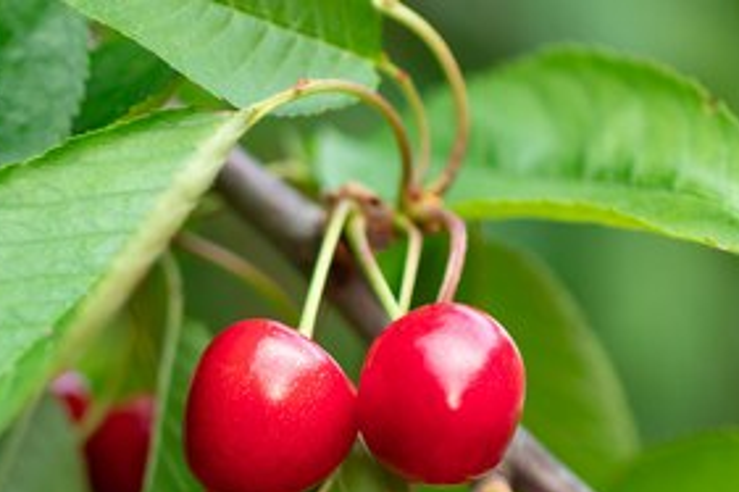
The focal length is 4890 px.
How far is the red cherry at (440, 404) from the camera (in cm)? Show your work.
Edge pixels: (440, 302), (440, 486)
Physical span ~ 2.1 cm
Span in the image = 486 - 302 = 184 px
Depth = focal length * physical span / span in the image = 4890 * 2.1 / 184 = 55.8 cm
